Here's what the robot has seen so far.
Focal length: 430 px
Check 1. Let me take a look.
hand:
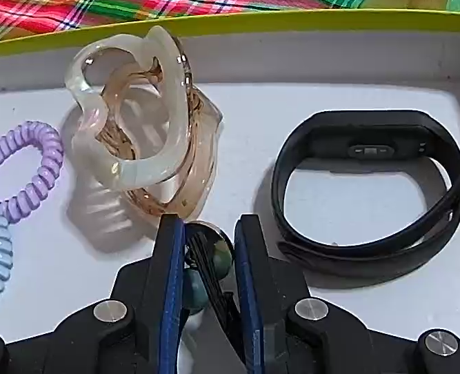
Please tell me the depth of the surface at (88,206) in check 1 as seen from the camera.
Around 16.3cm.
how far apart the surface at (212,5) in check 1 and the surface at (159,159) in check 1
It's about 13.3cm.
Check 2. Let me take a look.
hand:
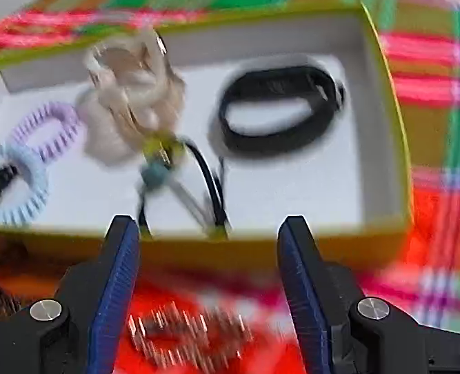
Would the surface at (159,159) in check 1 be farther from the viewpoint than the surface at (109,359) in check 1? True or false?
true
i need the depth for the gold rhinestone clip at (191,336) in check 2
About 16.2cm.
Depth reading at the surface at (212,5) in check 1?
The depth is 21.6cm.
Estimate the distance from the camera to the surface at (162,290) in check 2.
About 17.9cm.
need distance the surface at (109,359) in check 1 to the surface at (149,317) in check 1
About 1.3cm apart.
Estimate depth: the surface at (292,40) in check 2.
24.8cm.
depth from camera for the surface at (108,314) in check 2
The camera is 8.3cm from the surface at (108,314) in check 2.
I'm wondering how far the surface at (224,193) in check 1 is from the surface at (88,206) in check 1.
Roughly 5.5cm in a straight line.
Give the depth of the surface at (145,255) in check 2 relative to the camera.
Its depth is about 17.3cm.
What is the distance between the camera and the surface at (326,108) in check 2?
The depth is 19.8cm.
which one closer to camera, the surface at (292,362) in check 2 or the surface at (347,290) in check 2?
I'd say the surface at (347,290) in check 2.
